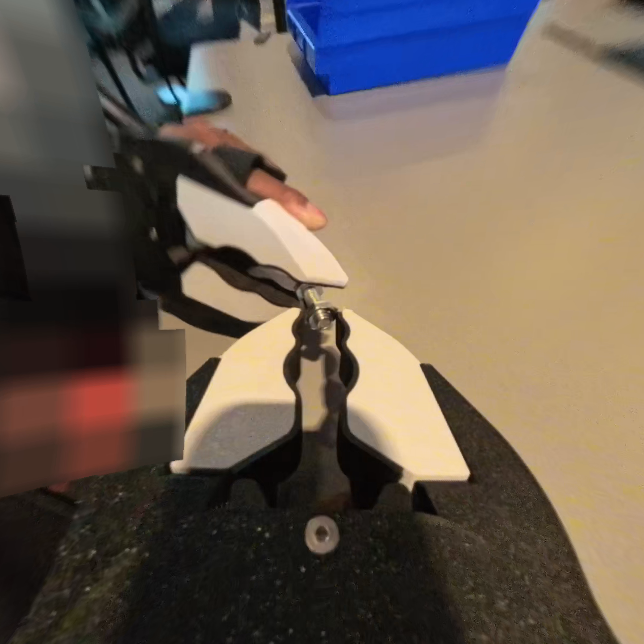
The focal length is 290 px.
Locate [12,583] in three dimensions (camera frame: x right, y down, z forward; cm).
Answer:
(-13.6, 11.6, 12.3)

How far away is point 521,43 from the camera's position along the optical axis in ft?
1.504

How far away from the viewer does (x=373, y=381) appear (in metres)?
0.084

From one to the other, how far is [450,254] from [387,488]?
212mm

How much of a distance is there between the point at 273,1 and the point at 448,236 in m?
1.951

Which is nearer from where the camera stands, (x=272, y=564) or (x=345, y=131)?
(x=272, y=564)

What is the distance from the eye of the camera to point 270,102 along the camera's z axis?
1.323 feet

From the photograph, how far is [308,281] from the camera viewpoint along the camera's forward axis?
14.2 cm

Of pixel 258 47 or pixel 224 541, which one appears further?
pixel 258 47

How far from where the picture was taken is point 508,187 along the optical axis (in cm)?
27.1

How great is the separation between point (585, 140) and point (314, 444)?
0.399m

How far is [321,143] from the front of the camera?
335mm

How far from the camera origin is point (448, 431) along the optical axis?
7.0cm

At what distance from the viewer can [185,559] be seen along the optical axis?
0.044 meters

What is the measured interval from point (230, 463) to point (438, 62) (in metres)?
0.534

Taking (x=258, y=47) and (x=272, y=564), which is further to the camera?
(x=258, y=47)

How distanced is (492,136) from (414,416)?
14.48 inches

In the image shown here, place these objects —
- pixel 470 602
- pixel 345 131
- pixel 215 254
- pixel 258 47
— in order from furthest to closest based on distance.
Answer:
pixel 258 47
pixel 345 131
pixel 215 254
pixel 470 602

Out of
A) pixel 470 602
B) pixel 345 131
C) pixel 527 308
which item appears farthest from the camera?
pixel 345 131

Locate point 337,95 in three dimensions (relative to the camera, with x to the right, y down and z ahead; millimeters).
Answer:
(20, -301, 401)

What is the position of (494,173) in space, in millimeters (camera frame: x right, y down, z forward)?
(164, -140, 284)

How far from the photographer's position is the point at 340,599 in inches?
1.58

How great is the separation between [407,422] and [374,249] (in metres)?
0.189
